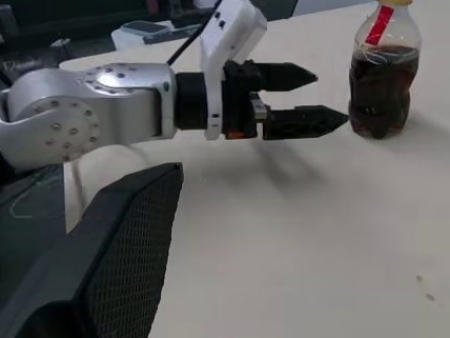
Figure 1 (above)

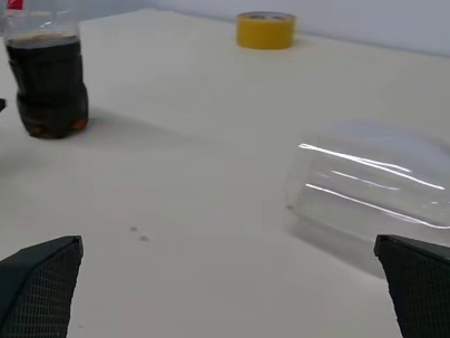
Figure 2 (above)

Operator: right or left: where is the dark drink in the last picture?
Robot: left
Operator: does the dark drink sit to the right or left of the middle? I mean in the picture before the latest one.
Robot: right
